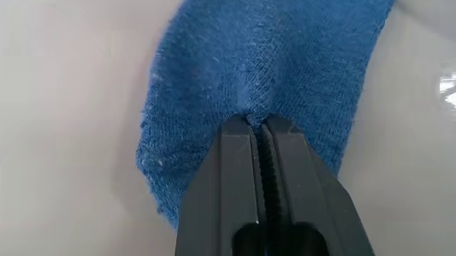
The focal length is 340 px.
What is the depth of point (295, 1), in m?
0.139
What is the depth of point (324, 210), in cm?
6.2
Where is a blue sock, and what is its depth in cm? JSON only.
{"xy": [273, 34], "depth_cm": 12.1}
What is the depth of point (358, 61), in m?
0.133
